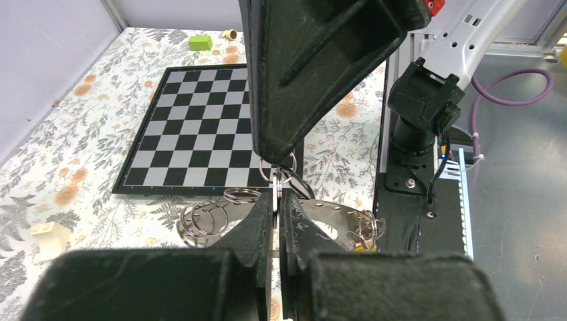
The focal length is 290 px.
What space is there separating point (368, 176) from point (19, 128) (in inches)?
28.76

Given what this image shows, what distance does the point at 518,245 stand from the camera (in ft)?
1.250

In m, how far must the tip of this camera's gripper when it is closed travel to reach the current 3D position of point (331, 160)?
0.350

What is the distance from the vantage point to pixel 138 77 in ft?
2.209

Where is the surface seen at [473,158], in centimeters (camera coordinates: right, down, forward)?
(30.4, -0.8, 45.8)

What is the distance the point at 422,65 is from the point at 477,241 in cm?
24.8

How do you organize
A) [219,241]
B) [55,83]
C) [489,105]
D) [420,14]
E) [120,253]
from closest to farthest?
[120,253]
[219,241]
[420,14]
[489,105]
[55,83]

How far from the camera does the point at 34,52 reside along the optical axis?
619mm

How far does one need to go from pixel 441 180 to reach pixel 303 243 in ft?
1.419

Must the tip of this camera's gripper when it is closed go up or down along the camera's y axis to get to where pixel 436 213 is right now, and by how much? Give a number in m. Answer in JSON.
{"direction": "down", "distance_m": 0.054}

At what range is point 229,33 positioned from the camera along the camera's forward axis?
0.700 metres

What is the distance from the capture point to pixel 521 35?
58.5 centimetres

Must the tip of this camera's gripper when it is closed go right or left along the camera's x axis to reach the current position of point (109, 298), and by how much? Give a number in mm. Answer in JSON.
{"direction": "left", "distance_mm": 16}

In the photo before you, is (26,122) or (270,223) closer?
(270,223)

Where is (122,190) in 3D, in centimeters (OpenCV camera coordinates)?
(-27.1, 4.4, 47.6)

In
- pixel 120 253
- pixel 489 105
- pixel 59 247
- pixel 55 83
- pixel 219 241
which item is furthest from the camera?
pixel 55 83

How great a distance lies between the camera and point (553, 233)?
38.5cm

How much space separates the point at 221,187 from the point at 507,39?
657 mm

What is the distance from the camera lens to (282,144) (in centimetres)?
12.8

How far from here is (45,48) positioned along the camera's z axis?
0.640m

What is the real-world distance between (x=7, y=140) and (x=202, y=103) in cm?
42.2

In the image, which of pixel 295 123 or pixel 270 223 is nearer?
pixel 270 223

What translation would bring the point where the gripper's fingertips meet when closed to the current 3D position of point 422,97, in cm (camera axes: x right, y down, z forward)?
(17.7, -10.3, 21.5)

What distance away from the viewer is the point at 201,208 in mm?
166

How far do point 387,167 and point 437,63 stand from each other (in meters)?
0.169

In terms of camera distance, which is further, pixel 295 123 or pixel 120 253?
pixel 295 123

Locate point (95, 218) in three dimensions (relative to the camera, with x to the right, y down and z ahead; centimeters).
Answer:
(-31.7, 9.1, 47.5)
